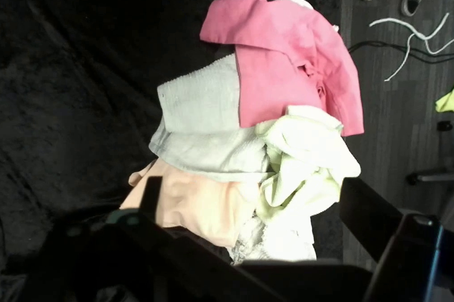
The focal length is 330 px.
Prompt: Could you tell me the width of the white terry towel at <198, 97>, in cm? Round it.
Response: Just about 11 cm.

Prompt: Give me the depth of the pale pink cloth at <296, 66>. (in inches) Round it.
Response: Roughly 20 in from the viewpoint.

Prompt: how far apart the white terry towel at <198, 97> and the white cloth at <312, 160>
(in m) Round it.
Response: Estimated: 0.17 m.

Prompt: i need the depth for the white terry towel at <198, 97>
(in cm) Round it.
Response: I'd estimate 46 cm.

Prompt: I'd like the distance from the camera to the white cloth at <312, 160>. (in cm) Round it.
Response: It's about 43 cm away.

